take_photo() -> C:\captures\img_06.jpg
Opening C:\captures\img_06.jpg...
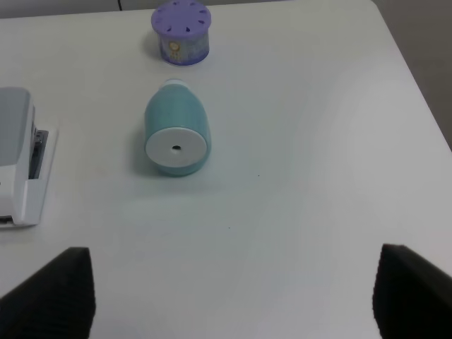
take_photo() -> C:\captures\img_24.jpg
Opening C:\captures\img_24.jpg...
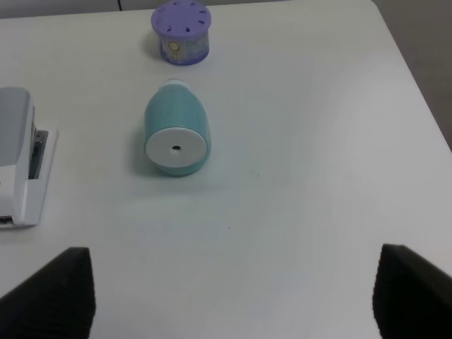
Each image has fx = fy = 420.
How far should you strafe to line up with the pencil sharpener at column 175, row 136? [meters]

left 0.049

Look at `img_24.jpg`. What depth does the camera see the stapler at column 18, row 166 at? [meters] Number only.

0.394

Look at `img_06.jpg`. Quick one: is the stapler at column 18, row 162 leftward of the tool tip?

Yes

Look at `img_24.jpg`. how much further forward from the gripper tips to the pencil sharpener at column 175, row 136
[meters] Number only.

0.278

